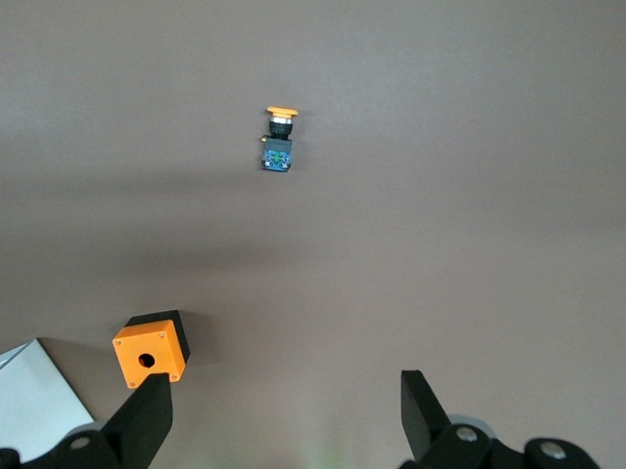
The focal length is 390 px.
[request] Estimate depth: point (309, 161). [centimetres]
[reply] around 52.2 centimeters
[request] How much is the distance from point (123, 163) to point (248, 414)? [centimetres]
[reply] around 42.2 centimeters
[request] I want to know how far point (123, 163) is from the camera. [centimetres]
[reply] around 50.8 centimeters
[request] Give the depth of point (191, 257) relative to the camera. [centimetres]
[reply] around 54.6 centimeters
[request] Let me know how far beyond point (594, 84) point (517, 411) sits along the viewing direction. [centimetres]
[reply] around 13.2 centimeters
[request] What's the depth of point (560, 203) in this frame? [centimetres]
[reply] around 55.7 centimeters
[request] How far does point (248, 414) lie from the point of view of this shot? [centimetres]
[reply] around 61.9 centimeters
